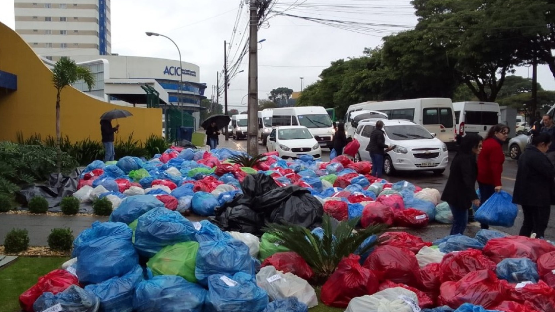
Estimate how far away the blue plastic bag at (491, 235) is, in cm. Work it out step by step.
Opposite edges: (474, 237), (507, 234)
True size ≈ 38.6 cm
Apparent size = sqrt((507 - 474)^2 + (237 - 234)^2) = 33 px
Focal length ≈ 520 px
Distance from the camera = focal length * true size / apparent size = 520 * 38.6 / 33 = 608.2 cm
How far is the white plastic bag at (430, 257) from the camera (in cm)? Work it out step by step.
Opposite edges: (417, 260), (445, 253)
True size ≈ 31.3 cm
Apparent size = sqrt((445 - 417)^2 + (260 - 253)^2) = 29 px
Distance from the camera = focal length * true size / apparent size = 520 * 31.3 / 29 = 561.2 cm
